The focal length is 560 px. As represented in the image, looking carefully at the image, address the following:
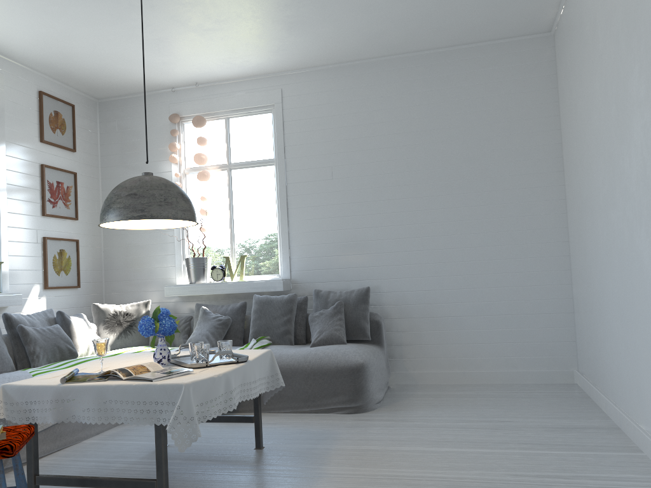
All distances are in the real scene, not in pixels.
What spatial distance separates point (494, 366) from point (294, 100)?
3765mm

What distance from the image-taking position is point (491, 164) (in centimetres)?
608

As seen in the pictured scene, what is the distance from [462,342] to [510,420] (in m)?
1.67

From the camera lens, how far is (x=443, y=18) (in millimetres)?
5497

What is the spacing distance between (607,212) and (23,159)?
569 centimetres

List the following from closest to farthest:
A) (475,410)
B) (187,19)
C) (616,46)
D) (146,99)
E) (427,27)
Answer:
(616,46) → (475,410) → (187,19) → (427,27) → (146,99)

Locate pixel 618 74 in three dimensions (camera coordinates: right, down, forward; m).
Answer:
(1.90, -1.17, 3.65)

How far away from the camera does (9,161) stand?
19.2 ft

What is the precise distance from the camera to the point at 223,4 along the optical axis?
500cm

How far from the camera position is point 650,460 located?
3396 millimetres

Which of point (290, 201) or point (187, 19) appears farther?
point (290, 201)

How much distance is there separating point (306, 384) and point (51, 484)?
97.3 inches

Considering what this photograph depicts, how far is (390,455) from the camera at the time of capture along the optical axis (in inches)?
148

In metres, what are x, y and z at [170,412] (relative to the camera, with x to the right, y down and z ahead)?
(-0.76, 0.78, 2.76)

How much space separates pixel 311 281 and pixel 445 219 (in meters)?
1.67

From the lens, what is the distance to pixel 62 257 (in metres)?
6.49

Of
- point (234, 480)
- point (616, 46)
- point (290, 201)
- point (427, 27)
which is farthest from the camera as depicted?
point (290, 201)

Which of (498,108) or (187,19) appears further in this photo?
(498,108)

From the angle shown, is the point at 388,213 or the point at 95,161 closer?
the point at 388,213

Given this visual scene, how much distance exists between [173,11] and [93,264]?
3411 millimetres

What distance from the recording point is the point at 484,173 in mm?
6099

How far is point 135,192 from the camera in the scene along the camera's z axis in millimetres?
3292

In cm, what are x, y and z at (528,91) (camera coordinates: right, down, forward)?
(217, -173, 601)
